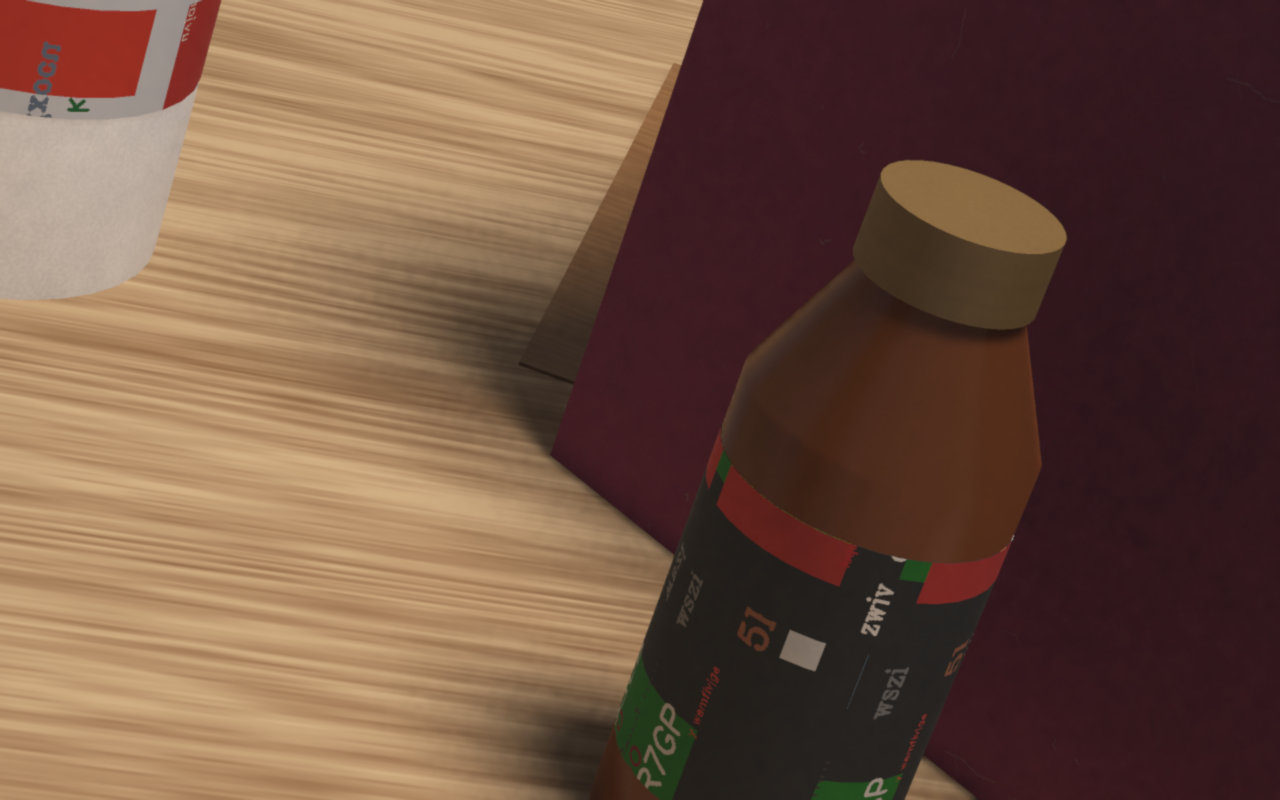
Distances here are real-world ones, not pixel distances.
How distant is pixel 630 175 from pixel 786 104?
20.0cm

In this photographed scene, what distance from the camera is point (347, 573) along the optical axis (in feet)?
1.891

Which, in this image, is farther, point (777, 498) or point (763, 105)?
point (763, 105)

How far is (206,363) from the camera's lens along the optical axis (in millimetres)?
631

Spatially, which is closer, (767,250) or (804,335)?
(804,335)

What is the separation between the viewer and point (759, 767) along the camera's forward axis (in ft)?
1.653

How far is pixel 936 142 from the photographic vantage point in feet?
1.846

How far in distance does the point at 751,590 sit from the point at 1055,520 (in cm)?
8.1

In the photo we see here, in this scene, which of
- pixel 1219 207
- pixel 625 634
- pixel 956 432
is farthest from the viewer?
pixel 625 634

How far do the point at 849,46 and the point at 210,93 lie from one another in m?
0.225

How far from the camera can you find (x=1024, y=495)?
1.625 feet

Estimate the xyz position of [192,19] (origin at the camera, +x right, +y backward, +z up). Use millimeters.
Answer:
(-88, -625, 74)

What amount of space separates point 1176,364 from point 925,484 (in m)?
0.072

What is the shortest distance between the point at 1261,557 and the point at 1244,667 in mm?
19

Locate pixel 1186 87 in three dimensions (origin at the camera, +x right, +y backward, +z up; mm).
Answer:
(90, -525, 51)

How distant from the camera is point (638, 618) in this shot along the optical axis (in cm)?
59.4

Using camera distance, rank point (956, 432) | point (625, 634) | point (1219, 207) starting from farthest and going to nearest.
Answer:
1. point (625, 634)
2. point (1219, 207)
3. point (956, 432)

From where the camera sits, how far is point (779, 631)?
1.622ft

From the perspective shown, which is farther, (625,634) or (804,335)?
(625,634)

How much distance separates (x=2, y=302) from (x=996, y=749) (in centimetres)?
21.3

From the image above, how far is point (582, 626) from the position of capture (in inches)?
23.05

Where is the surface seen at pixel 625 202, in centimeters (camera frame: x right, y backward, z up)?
(-0.3, -76.7, 4.7)

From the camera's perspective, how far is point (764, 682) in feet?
1.634
